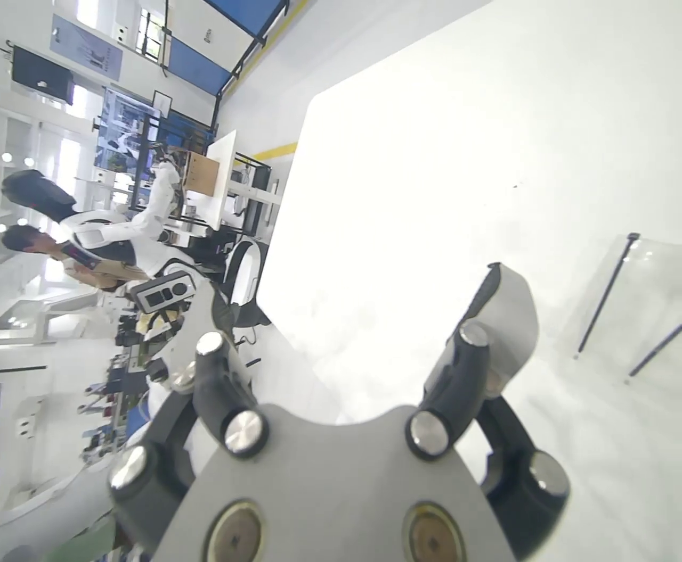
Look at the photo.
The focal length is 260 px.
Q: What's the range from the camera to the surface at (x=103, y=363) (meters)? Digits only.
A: 3.739
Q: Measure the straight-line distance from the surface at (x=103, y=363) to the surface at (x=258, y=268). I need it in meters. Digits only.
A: 4.097
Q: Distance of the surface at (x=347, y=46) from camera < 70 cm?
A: no
